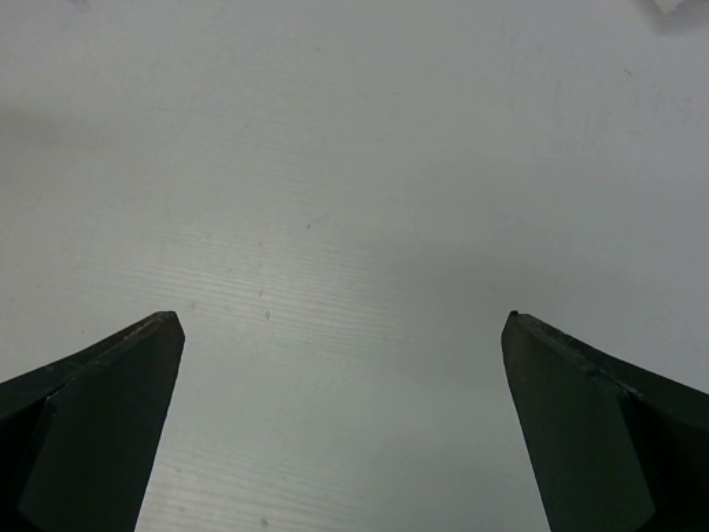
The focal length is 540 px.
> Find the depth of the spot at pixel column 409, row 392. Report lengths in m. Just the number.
0.358
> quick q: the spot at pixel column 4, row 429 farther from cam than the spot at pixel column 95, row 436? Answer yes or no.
No.
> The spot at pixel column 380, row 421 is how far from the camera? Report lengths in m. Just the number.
0.355
